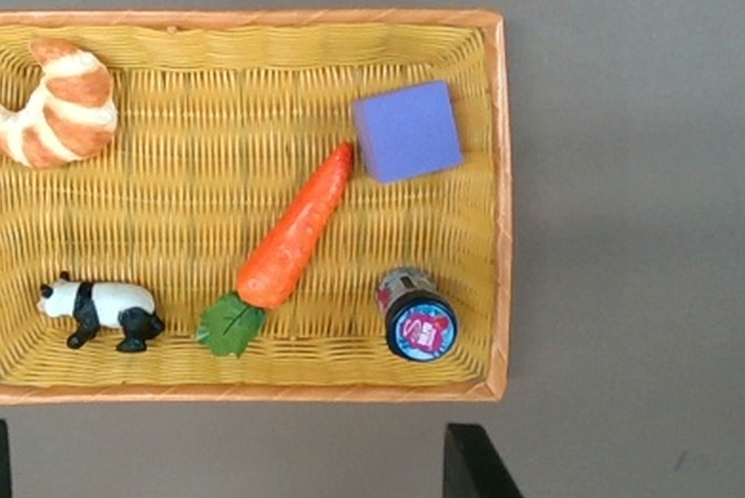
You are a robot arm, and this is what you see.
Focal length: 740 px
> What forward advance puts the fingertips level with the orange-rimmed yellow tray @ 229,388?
37 cm
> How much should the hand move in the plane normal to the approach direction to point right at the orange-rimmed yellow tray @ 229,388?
left 2 cm, down 12 cm
